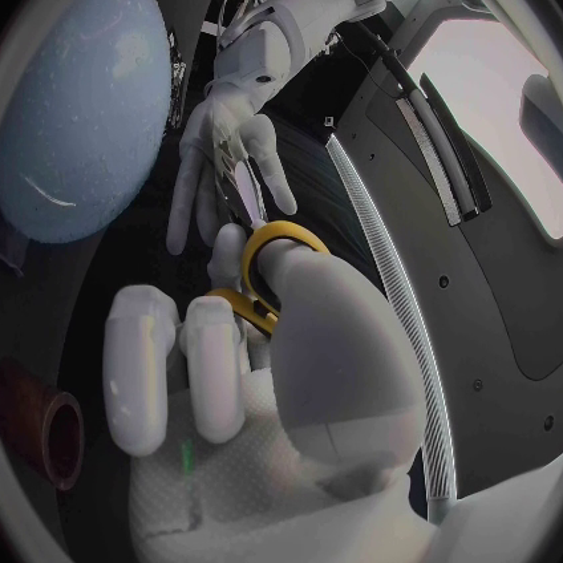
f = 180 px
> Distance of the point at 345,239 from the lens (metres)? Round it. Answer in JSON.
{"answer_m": 1.44}
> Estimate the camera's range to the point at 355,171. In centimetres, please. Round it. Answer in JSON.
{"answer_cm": 191}
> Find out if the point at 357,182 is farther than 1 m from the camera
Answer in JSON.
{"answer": true}
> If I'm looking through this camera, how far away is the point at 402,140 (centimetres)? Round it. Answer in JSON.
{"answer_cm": 133}
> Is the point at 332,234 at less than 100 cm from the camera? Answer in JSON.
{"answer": false}
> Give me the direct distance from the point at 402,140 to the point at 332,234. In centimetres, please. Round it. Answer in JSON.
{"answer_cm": 117}
